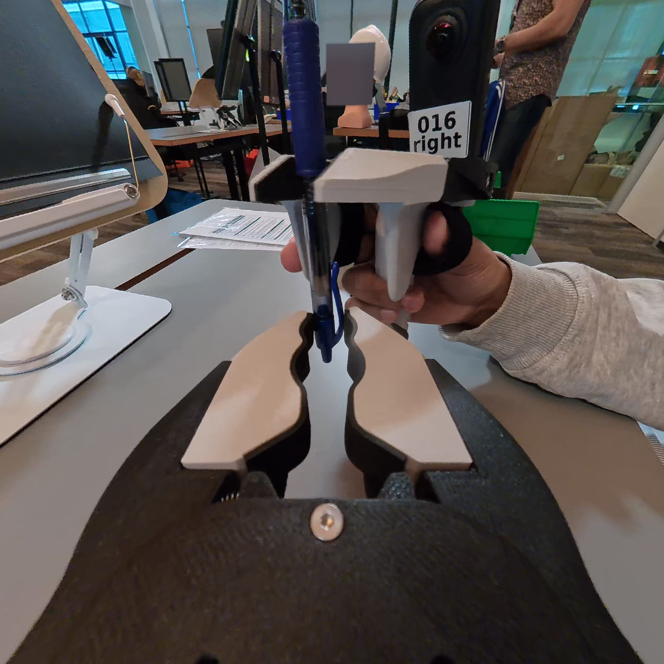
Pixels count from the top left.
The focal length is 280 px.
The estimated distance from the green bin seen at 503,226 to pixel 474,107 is 28.7cm.
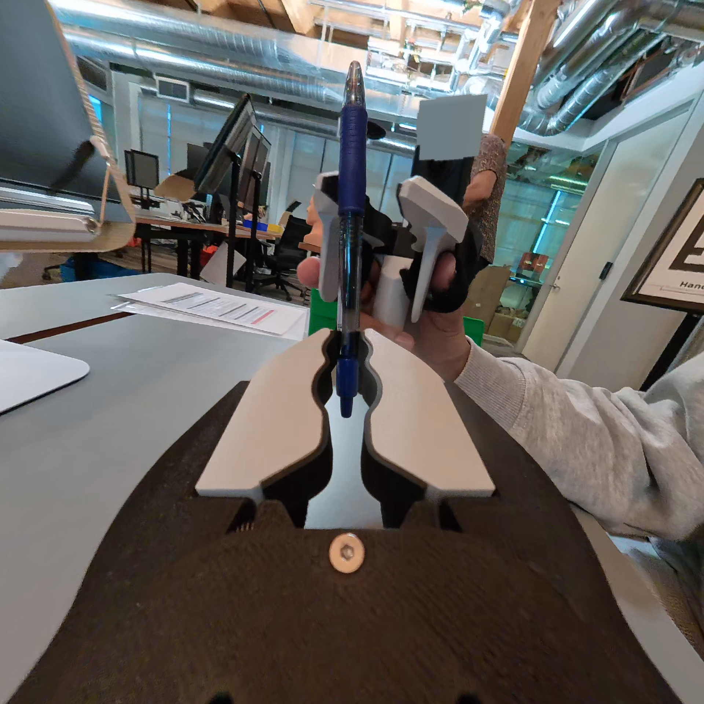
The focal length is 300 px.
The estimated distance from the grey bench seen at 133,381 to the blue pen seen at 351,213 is 29.1cm.
